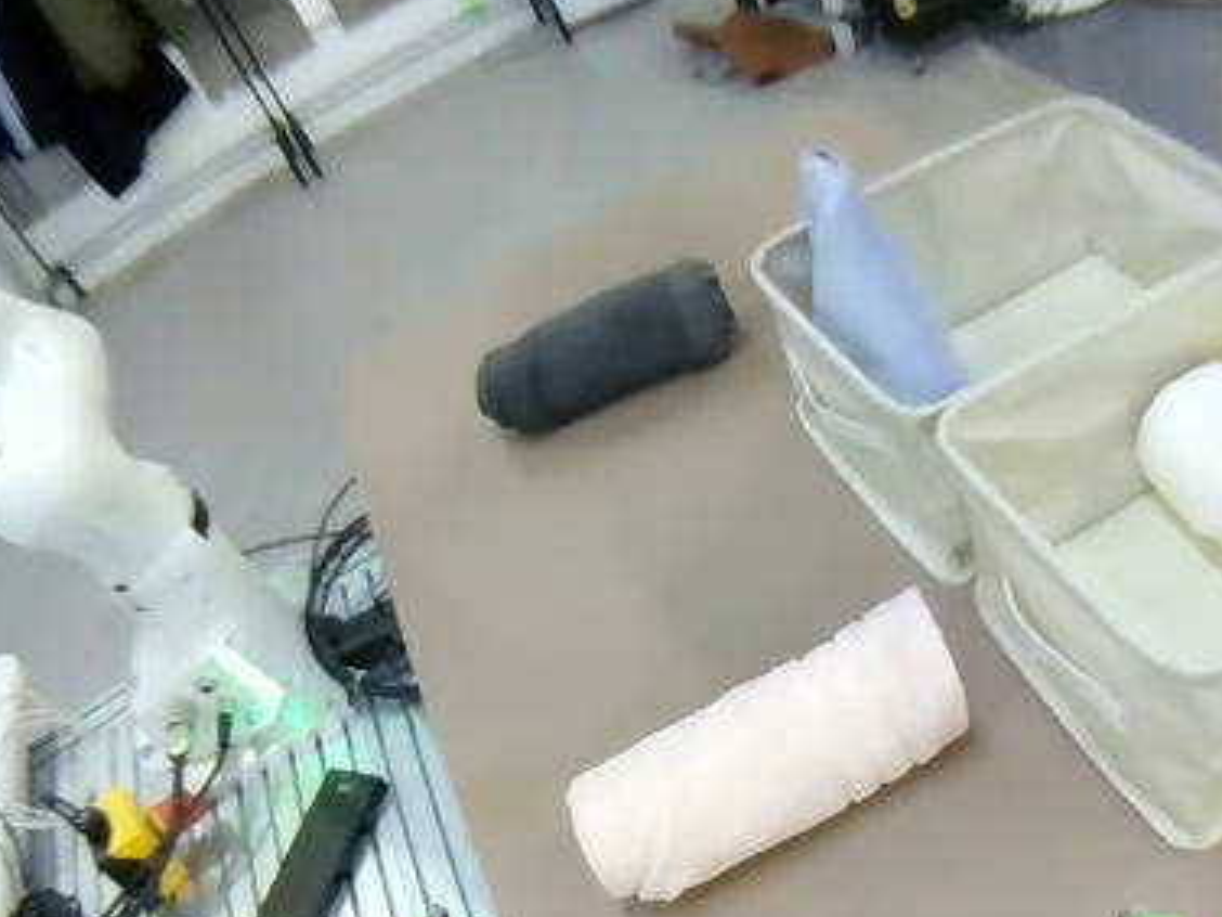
(1) In this photo, which way must the dark grey roll at (648, 330) travel vertically to reach the white roll at (801, 743): up or down?
Solution: Down
(2) At a 62 millimetres opening, is the dark grey roll at (648, 330) narrow enough for the gripper fingers? Return a boolean.
Solution: False
(3) Looking at the gripper camera image, is the white roll at (801, 743) narrower than 170 millimetres? Return a boolean.
Solution: True
(4) depth check: moving the dark grey roll at (648, 330) to the white roll at (801, 743), does it go closer to the camera or farther from it?
Solution: Closer
(5) With the wrist camera held in place, toward which side should the white roll at (801, 743) be moved to centre it horizontally in the image?
Solution: Left
